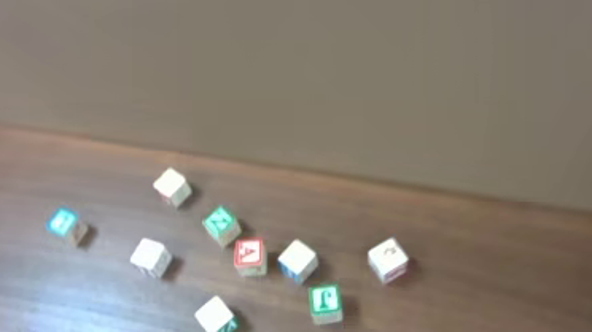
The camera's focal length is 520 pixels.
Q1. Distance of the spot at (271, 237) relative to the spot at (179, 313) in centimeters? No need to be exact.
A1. About 13 centimeters

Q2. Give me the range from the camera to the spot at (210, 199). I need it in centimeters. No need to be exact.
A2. About 64 centimeters

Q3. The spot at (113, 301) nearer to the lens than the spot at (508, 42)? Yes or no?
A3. No

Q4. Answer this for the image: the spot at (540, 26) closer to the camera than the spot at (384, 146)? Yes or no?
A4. Yes

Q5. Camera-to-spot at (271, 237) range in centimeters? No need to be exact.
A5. About 59 centimeters

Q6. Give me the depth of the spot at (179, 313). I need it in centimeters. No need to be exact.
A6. About 56 centimeters

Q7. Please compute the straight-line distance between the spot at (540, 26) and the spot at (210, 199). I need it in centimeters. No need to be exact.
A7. About 41 centimeters

